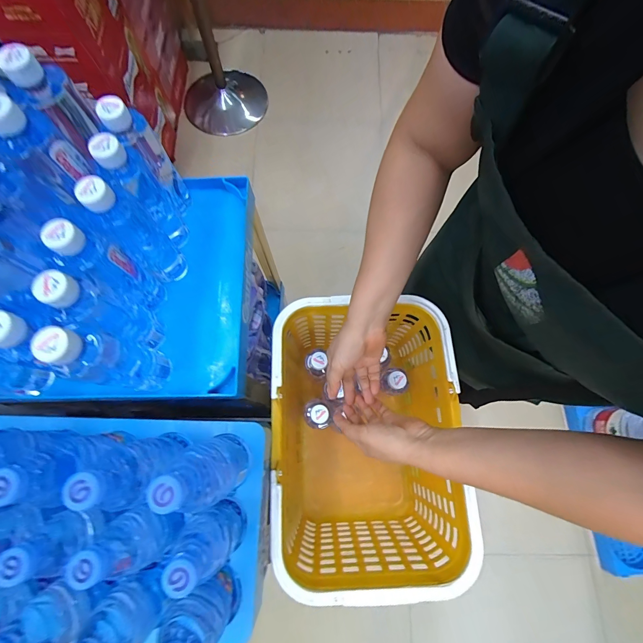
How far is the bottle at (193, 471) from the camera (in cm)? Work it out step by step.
Endpoints: (150, 509), (245, 446)
True size ≈ 12.8 cm
Size in pixels = √((245 - 150)² + (509 - 446)²) = 114 px
Focal length ≈ 320 px
Distance = focal length · true size / size in pixels = 320 · 12.8 / 114 = 35.9 cm
